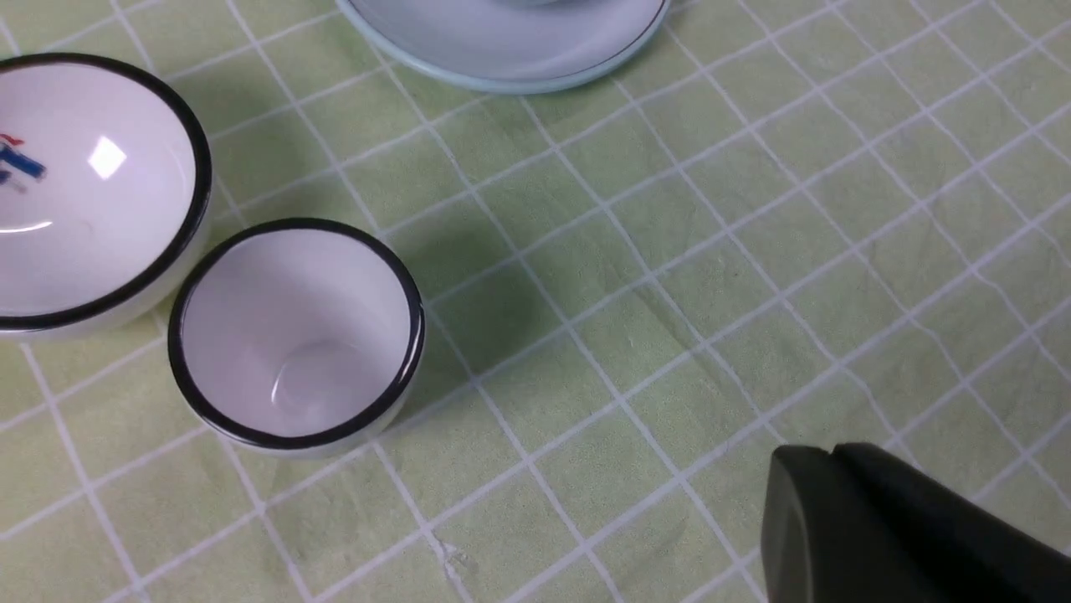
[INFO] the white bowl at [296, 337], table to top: 7.5 cm
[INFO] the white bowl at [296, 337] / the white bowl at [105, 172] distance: 10.8 cm
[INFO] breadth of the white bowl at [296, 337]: 7.7 cm
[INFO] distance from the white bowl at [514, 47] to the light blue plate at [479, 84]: 3.8 cm
